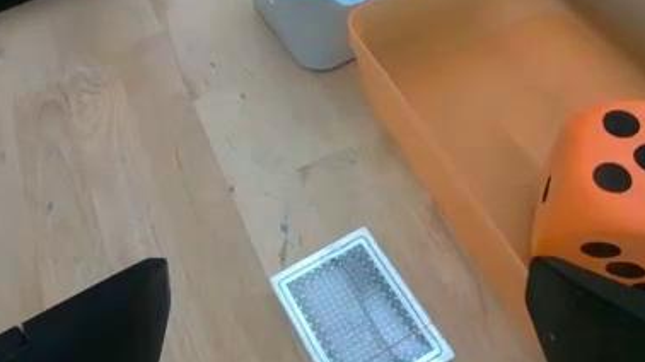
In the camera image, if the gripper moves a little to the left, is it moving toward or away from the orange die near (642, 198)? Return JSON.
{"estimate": "away from"}

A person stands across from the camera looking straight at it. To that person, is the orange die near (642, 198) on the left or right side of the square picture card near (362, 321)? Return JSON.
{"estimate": "left"}

